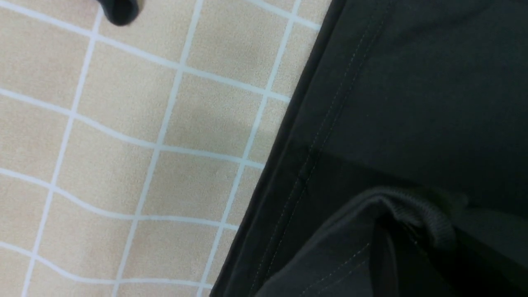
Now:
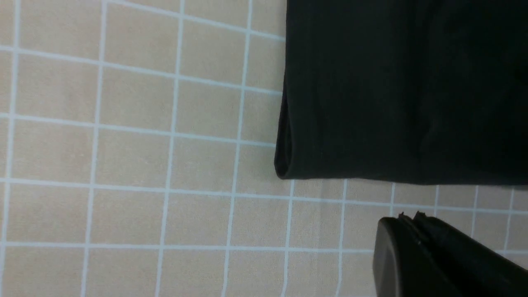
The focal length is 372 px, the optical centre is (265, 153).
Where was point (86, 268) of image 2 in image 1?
out of view
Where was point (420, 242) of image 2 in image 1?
on the gripper
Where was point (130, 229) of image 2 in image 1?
out of view
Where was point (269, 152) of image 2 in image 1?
out of view
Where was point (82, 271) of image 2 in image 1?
out of view
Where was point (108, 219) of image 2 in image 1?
out of view
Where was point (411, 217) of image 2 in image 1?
on the gripper
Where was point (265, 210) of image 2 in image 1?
out of view
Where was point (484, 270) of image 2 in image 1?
on the gripper
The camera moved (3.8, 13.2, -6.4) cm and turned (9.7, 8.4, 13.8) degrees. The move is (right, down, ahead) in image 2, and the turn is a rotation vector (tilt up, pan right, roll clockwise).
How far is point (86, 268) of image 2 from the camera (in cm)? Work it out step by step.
Same point in image 1: out of view, so can't triangulate
Estimated depth ≈ 25.2 cm
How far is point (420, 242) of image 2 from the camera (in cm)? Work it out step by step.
Same point in image 1: it moves with the camera, so can't triangulate
Estimated depth ≈ 9.9 cm
